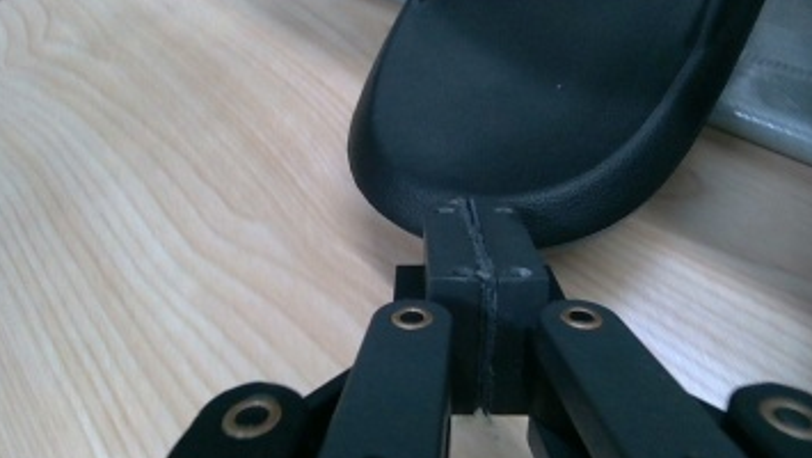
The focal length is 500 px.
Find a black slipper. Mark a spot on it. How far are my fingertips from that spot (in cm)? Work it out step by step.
Where the fingertips would meet: pixel (465, 241), depth ≈ 11.2 cm
Black slipper: pixel (561, 51), depth ≈ 12.9 cm
Ahead = object depth − fingertip depth = 12.9 − 11.2 = 1.7 cm
Right of the fingertips ≈ 2.6 cm
Down from the fingertips ≈ -4.8 cm
Distance = √(ahead² + right² + down²) = √(1.7² + 2.6² + (-4.8)²) = 5.7 cm
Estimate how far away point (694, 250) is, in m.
0.131
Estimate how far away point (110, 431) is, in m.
0.144
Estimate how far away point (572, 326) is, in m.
0.070
